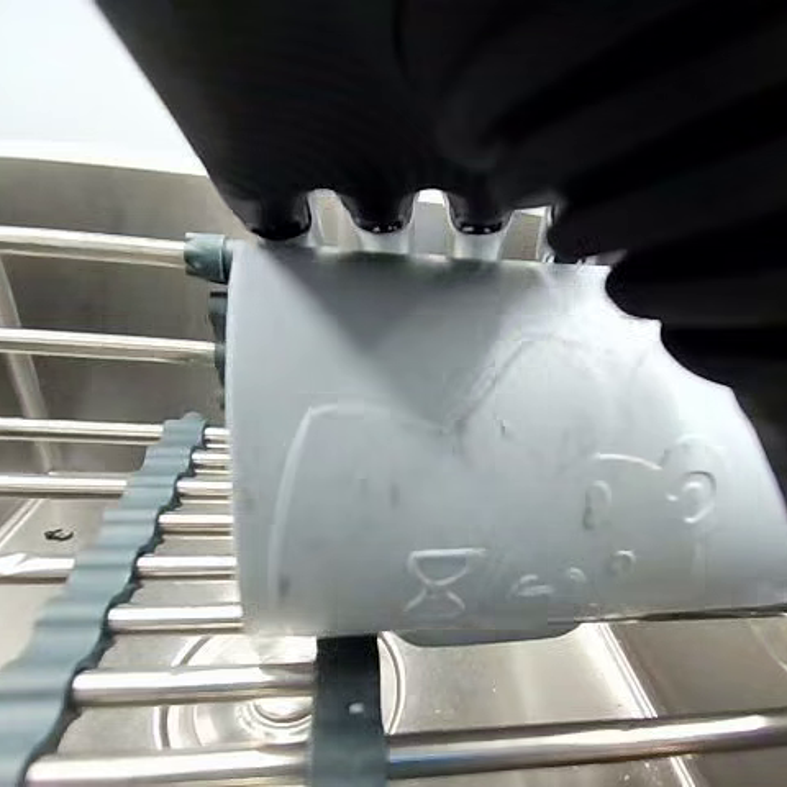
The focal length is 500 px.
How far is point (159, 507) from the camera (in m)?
0.129
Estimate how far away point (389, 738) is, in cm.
8.8
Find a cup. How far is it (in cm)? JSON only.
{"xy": [476, 459], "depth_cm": 8.3}
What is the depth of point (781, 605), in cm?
10.7
